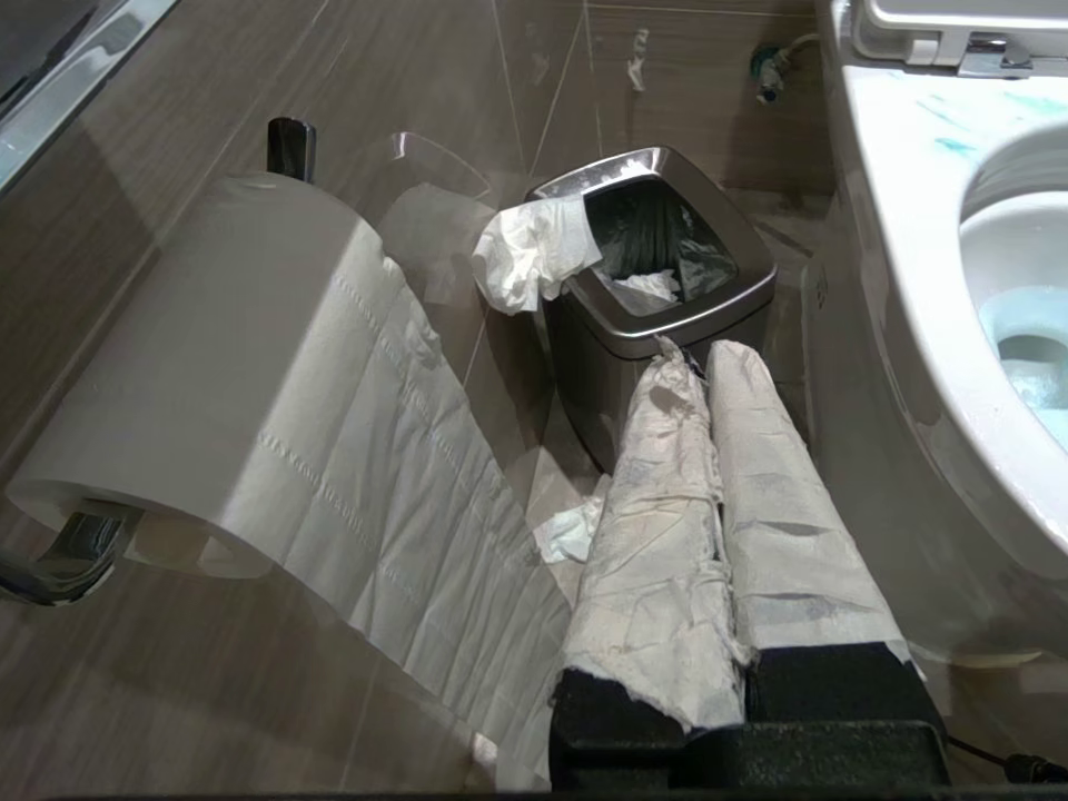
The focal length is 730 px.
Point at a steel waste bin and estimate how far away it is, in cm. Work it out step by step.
Pixel: (597, 344)
Edge pixels: (548, 343), (751, 223)
Span in the image = √((751 - 548)² + (343 - 223)²) = 236 px
True span ≈ 22.4 cm
Depth = focal length · true span / span in the image = 730 · 22.4 / 236 = 69.3 cm
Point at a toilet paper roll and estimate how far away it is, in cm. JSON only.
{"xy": [220, 366], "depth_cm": 18.5}
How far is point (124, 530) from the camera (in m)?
0.172
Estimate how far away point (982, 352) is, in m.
0.432
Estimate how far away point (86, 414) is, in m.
0.172
